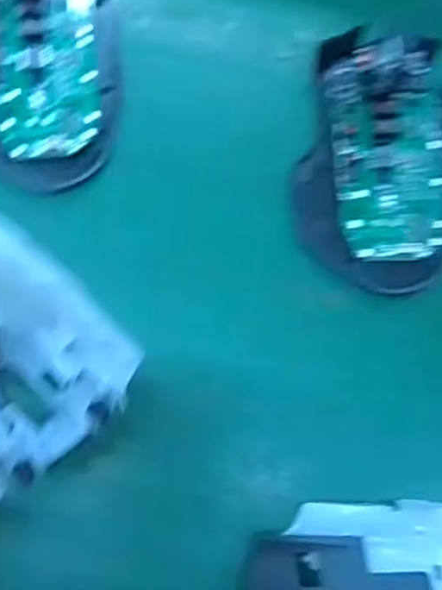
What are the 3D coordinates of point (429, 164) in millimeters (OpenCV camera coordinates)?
(90, -55, 313)

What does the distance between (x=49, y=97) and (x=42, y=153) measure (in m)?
0.026

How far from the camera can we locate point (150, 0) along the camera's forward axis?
0.323 m

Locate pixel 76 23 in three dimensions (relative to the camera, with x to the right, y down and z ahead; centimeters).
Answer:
(-6.8, -12.1, 30.7)

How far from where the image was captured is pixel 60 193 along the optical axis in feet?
0.951

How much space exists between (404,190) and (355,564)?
0.533 ft

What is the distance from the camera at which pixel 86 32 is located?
306 mm

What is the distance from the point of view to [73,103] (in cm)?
29.7

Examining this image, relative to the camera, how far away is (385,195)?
1.002 feet

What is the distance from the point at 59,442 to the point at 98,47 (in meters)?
0.188

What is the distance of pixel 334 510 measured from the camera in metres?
0.263

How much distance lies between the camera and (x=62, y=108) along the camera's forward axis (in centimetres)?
29.6

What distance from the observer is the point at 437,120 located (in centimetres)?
31.9

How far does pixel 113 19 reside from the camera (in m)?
0.312

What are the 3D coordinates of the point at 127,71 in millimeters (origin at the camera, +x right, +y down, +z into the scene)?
(-44, -100, 307)
